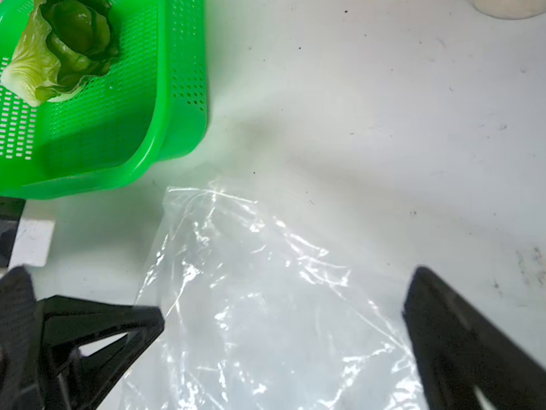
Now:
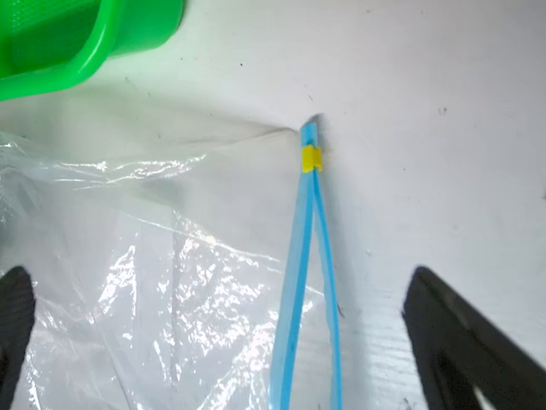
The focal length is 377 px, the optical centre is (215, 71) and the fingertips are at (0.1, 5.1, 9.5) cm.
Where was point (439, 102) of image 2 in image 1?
[409, 207]
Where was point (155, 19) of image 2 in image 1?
[187, 131]
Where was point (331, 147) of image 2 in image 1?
[332, 243]
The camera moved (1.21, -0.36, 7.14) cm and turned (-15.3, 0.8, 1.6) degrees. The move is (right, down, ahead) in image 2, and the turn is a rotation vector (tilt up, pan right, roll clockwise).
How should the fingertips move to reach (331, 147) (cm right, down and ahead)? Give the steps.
Same point in image 1: (332, 243)
Lens distortion: small, but non-square pixels can throw off triangulation
Estimated depth ≈ 22.7 cm
Right of the camera ≈ 7.0 cm
Down from the camera ≈ 4.3 cm
From the fingertips = (right, down, depth) - fingertips = (7.0, 4.3, 22.7) - (0.1, 5.1, 9.5) = (6.9, -0.8, 13.2) cm
Would closing now pinch that exact spot? no
